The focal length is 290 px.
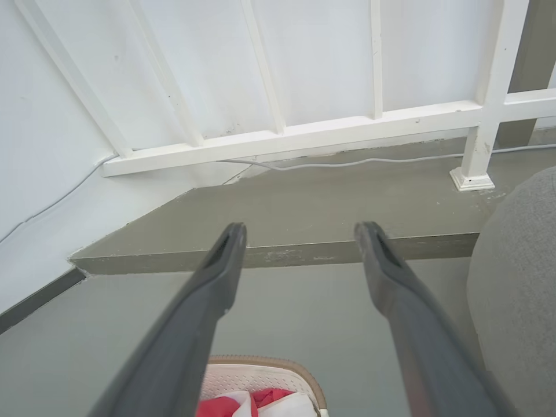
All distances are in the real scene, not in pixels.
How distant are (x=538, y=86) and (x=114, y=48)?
98.1 cm

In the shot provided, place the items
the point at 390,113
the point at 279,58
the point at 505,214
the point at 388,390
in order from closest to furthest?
1. the point at 505,214
2. the point at 388,390
3. the point at 390,113
4. the point at 279,58

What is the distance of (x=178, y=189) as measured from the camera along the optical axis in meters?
0.869

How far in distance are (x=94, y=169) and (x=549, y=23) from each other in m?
1.087

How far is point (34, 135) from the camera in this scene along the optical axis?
2.023 ft

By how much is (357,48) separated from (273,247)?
52.7 centimetres

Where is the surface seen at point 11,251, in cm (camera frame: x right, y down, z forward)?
(-64.4, 10.4, 69.0)

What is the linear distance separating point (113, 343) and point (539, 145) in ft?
3.602

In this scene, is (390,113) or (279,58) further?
(279,58)

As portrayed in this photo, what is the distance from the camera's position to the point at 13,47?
1.749 feet

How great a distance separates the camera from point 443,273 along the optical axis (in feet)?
1.776

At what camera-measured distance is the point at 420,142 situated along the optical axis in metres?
0.761

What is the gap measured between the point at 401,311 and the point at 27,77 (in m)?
0.785

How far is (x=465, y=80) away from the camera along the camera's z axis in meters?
0.688

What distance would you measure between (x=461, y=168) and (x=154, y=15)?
782 millimetres

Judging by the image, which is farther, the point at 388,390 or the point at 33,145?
the point at 33,145

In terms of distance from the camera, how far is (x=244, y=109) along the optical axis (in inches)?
32.72

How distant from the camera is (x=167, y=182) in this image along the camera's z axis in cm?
83.9

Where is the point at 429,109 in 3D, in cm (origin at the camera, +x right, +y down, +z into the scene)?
(29.4, -19.2, 52.7)

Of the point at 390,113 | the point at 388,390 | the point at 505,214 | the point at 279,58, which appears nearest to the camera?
the point at 505,214

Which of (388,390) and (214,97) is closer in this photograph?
(388,390)

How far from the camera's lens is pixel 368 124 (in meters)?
0.543

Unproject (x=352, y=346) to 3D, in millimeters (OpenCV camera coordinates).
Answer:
(132, 243, 491)
